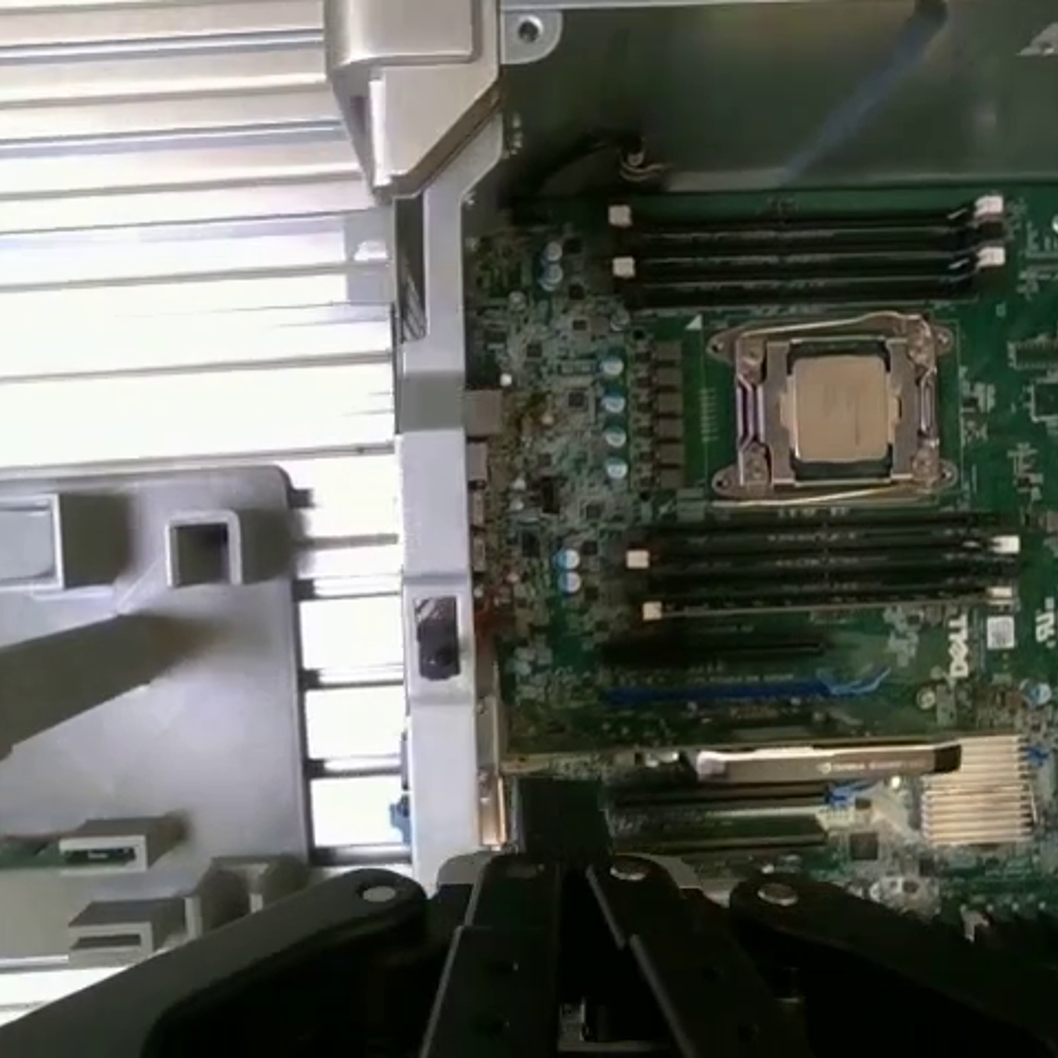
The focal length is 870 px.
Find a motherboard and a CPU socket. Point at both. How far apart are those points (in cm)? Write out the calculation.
Motherboard: pixel (823, 457), depth ≈ 35.2 cm
CPU socket: pixel (836, 395), depth ≈ 35.1 cm
Gap across the image ≈ 2.6 cm
Depth gap = 35.2 - 35.1 = 0.1 cm
Distance = √(gap across the image² + depth gap²) = √(2.6² + 0.1²) = 2.6 cm
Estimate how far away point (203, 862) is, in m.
0.375
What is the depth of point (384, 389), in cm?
37.6
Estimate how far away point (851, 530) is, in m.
0.356
